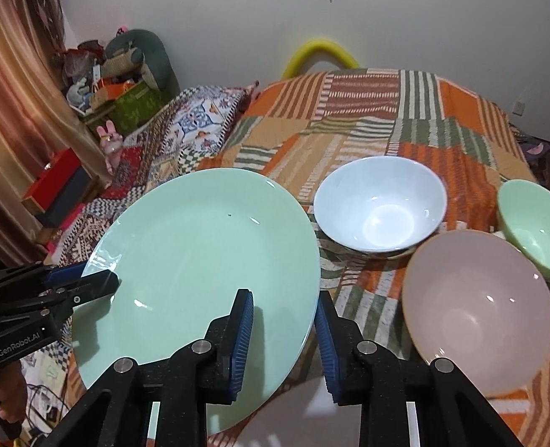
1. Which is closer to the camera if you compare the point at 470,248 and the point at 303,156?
The point at 470,248
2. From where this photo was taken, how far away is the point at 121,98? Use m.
1.131 metres
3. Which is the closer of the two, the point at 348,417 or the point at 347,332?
The point at 347,332
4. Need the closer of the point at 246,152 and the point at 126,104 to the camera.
The point at 246,152
